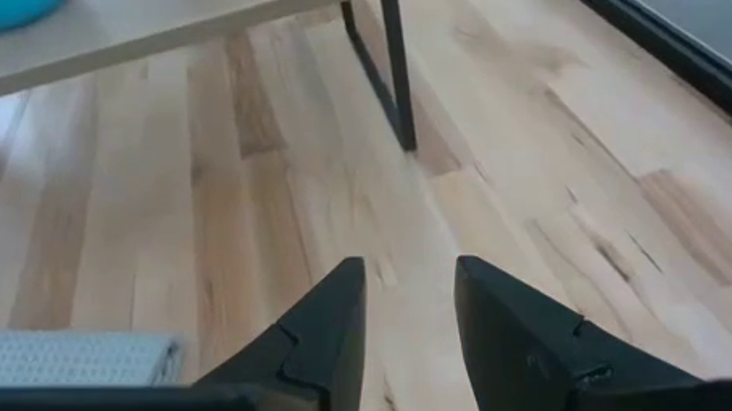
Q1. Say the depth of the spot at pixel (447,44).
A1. approx. 49.7 centimeters

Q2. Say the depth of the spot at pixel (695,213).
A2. approx. 33.0 centimeters

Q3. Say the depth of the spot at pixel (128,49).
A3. approx. 29.6 centimeters

